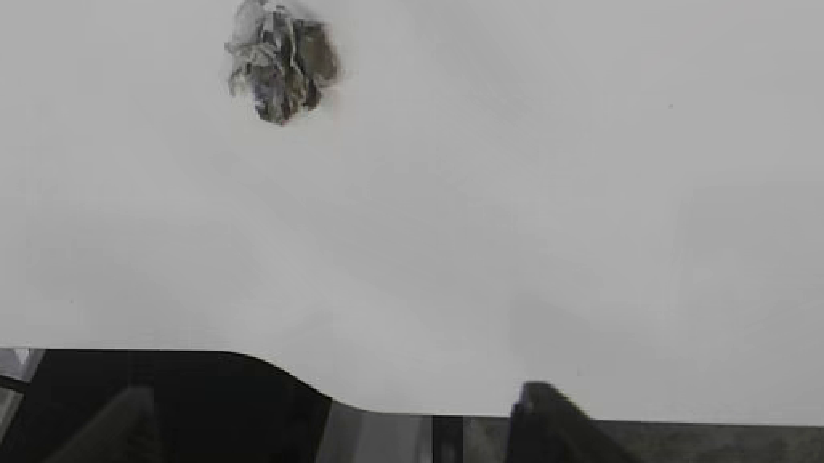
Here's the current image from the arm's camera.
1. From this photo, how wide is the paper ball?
1.5 inches
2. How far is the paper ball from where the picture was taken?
9.6 inches
